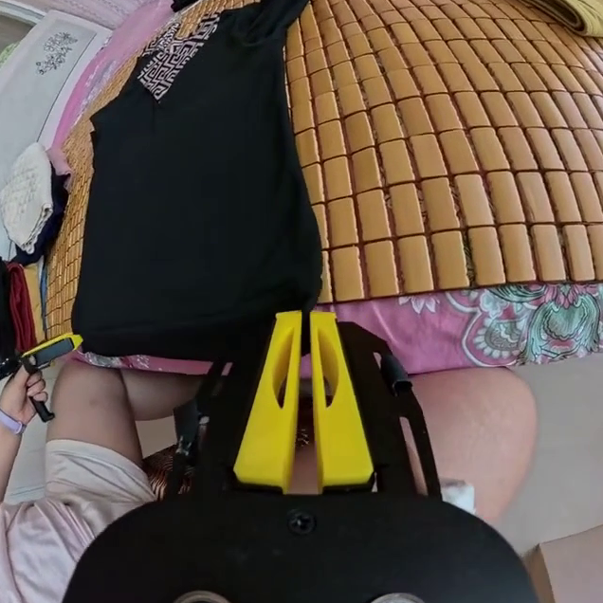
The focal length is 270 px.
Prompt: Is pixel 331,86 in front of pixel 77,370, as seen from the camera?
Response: yes

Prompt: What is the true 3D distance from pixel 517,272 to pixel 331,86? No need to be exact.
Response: The distance is about 229 mm.

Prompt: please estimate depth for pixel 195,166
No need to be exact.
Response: 277 mm from the camera.

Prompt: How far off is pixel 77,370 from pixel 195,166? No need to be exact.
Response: About 504 mm apart.

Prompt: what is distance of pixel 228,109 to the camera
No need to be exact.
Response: I'd say 264 mm.

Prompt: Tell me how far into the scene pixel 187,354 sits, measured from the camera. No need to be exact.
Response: 279 mm from the camera.

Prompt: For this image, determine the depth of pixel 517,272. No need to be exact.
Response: About 141 mm from the camera.

